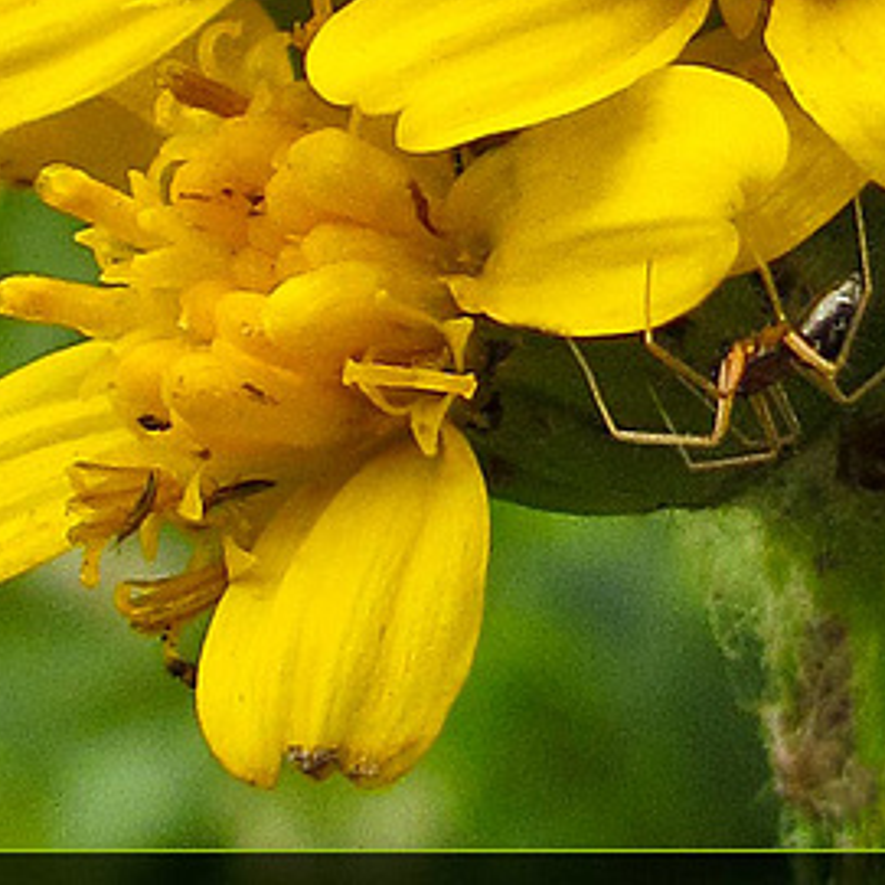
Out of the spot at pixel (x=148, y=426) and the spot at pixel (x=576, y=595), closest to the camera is the spot at pixel (x=148, y=426).
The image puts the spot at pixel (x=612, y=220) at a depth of 7.8 cm.
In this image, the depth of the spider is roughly 8.3 cm.
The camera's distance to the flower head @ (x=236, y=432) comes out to 8.0 cm.
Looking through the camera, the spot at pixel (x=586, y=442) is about 8.4 cm away.
